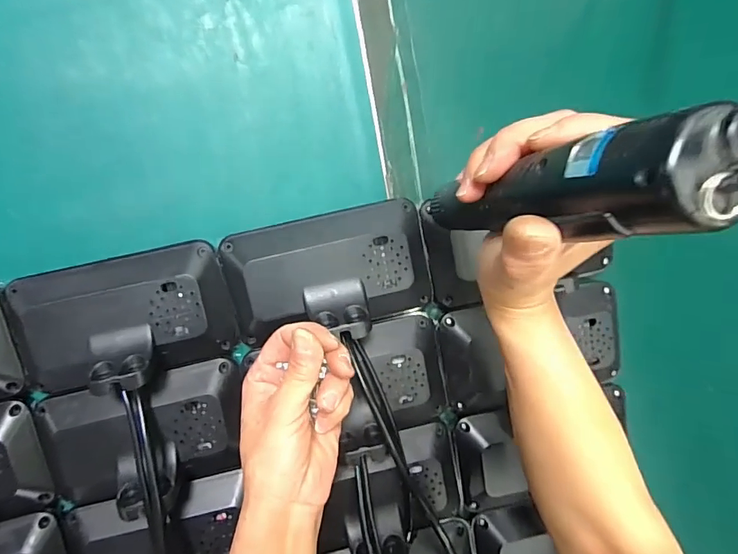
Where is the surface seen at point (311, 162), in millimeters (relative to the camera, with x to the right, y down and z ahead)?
(-47, -92, 363)

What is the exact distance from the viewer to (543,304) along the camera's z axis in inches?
10.63

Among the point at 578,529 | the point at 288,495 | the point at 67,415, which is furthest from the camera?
the point at 67,415

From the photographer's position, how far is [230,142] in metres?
0.353

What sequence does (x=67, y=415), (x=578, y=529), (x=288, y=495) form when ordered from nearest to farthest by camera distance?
1. (x=288, y=495)
2. (x=578, y=529)
3. (x=67, y=415)

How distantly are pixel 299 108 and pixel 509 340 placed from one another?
9.22 inches

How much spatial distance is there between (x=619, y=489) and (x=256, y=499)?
0.713 ft

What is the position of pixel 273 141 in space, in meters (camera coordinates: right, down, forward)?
(-0.077, -0.108, 0.356)

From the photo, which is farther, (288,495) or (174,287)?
(174,287)

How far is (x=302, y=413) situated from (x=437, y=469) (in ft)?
0.554

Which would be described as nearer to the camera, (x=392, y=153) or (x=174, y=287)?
(x=174, y=287)

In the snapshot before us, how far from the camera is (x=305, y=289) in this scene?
0.343 metres

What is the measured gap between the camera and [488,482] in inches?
15.59

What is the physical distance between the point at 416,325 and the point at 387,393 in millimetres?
59

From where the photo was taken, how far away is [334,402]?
0.919ft

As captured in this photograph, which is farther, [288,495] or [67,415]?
[67,415]

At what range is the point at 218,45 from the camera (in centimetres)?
33.7

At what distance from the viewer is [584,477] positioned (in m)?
0.288

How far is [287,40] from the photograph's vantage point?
13.64 inches

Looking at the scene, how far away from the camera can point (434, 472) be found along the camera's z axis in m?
0.380

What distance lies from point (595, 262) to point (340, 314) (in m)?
0.232

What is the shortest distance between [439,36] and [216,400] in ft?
1.118

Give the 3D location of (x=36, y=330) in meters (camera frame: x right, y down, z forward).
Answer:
(-0.246, 0.040, 0.314)
